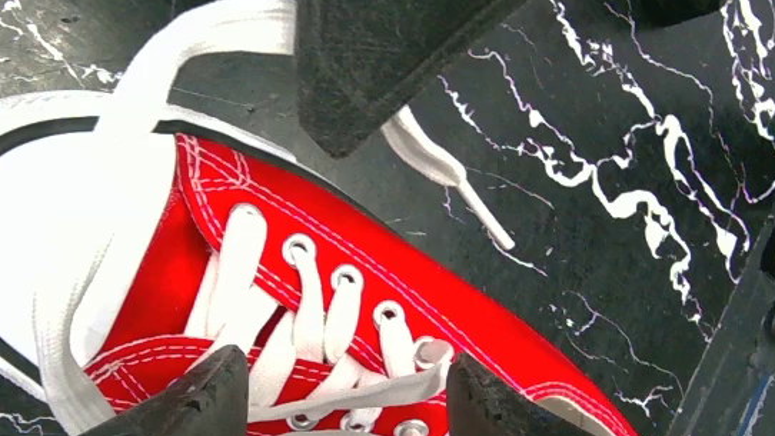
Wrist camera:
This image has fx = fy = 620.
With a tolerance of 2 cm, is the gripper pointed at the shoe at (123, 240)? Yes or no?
no
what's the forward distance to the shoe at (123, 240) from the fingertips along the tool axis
20 mm ahead.
